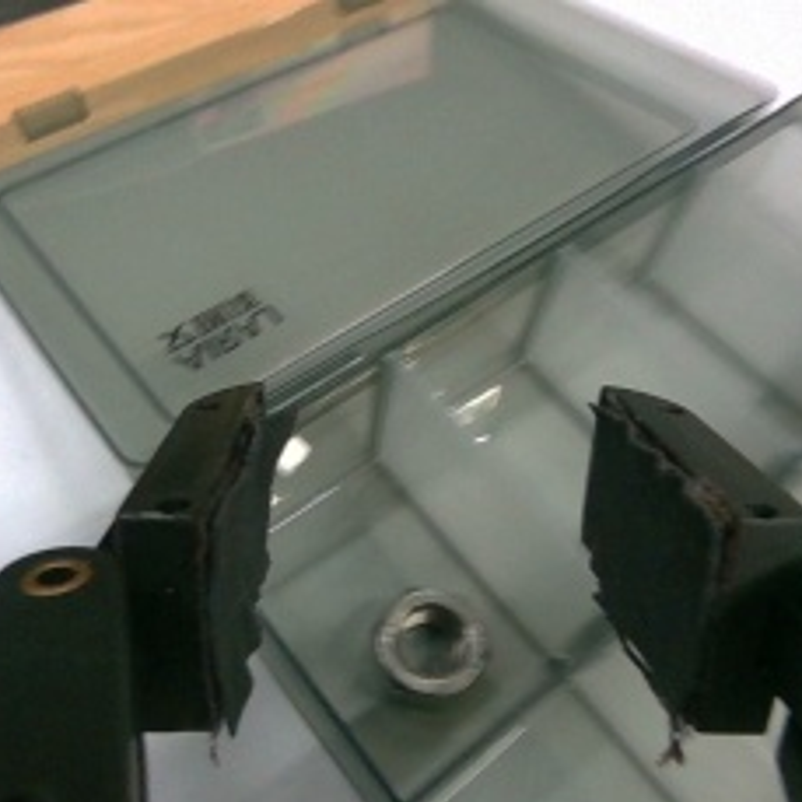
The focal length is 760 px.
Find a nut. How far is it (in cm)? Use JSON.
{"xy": [429, 639], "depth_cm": 15.7}
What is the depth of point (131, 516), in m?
0.072
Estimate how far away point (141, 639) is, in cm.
7.4
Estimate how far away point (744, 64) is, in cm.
27.2
